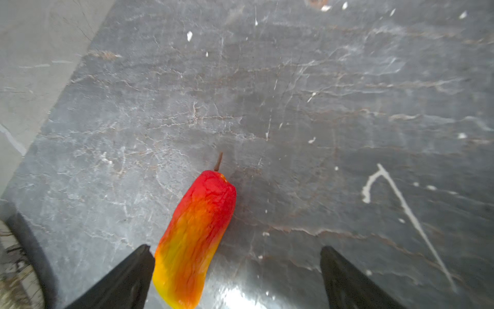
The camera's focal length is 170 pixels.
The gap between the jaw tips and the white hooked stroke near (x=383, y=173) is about 10.3 cm.
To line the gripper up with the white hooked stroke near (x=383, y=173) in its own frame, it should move 9.4 cm right and 2.6 cm up.
